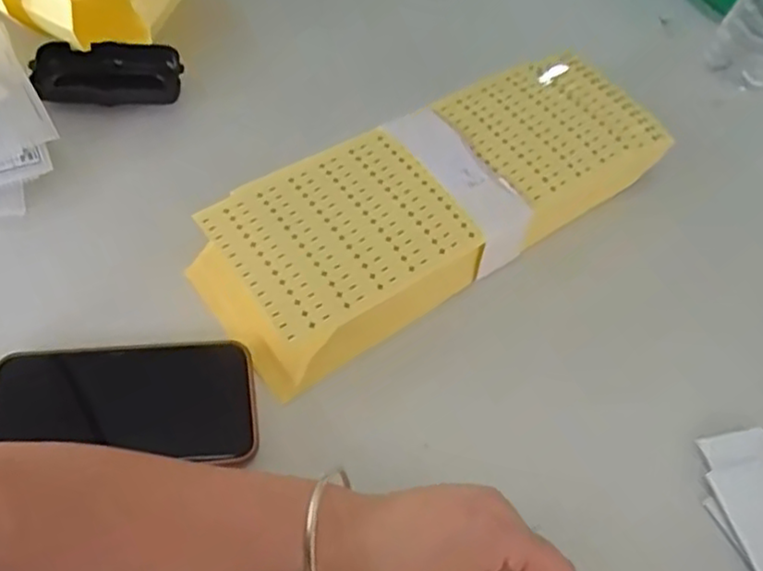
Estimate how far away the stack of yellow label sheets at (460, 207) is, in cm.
49.1
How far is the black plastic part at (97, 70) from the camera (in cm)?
54.7
